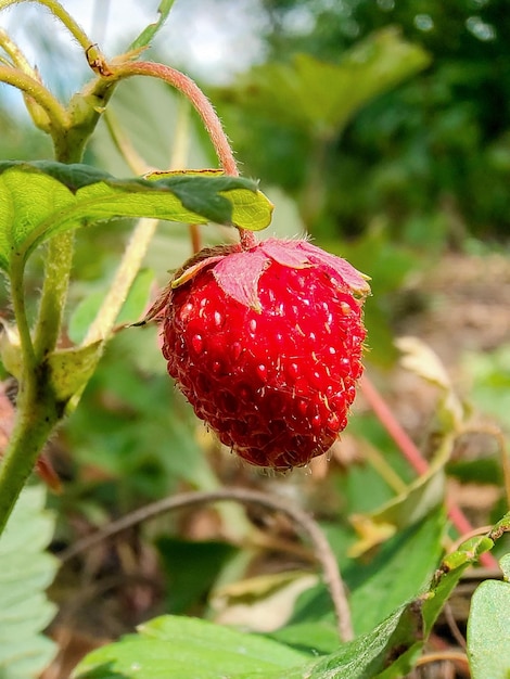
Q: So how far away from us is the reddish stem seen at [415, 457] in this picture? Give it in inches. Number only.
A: 6.4
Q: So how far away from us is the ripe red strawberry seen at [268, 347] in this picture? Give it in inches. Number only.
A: 4.1
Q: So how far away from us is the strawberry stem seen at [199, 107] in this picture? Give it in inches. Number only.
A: 4.1
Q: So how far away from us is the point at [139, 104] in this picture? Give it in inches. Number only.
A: 8.3
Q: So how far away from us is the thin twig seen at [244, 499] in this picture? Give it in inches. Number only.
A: 5.9
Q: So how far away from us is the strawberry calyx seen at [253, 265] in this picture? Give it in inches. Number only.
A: 4.1
